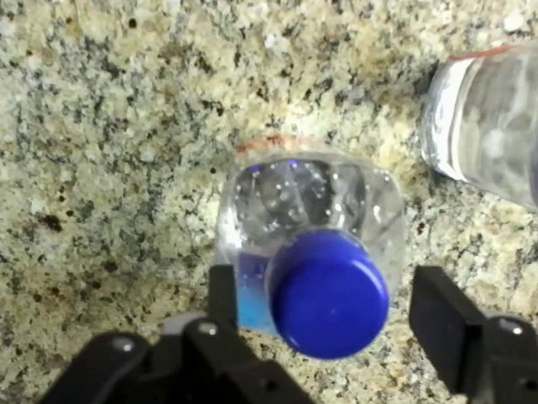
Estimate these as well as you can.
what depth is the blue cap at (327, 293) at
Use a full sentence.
The distance from the camera to the blue cap at (327, 293) is 5.2 in.
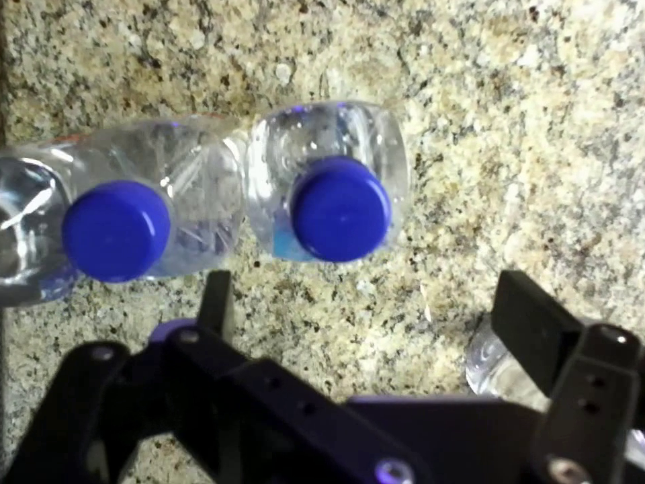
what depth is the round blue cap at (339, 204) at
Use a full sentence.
The distance from the camera to the round blue cap at (339, 204) is 5.6 in.
